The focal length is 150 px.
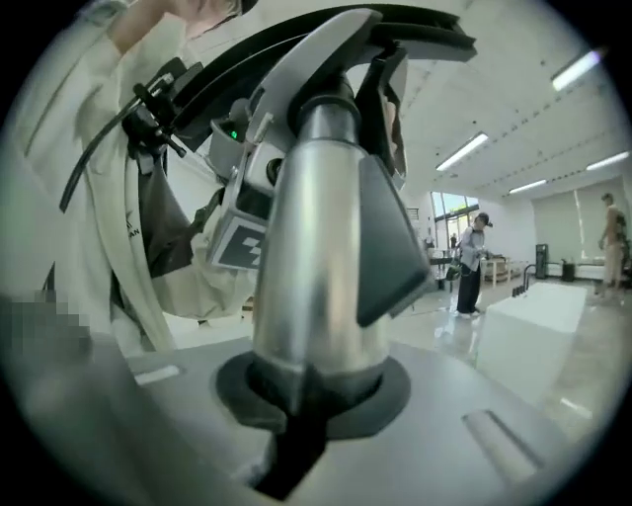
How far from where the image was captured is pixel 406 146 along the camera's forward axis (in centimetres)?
204.7

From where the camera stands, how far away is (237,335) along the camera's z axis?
5.858 ft

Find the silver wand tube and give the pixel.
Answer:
(316, 248)
